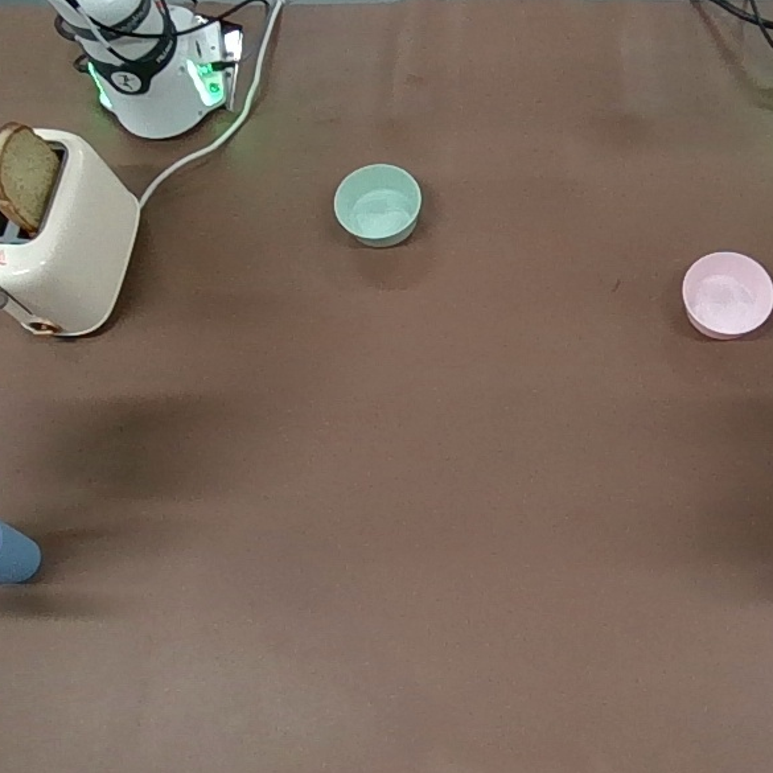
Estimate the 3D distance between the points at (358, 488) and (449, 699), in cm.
28.3
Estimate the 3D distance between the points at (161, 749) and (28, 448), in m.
0.432
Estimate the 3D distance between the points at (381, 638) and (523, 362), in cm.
39.7
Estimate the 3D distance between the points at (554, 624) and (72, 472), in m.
0.648
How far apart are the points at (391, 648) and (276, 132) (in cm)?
77.4
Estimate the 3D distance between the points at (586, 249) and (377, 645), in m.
0.599
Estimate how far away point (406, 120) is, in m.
1.290
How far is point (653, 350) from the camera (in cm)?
116.1
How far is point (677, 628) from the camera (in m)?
1.034
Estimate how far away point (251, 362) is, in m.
1.174
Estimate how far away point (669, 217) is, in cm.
123.7
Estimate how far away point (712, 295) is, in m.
1.188
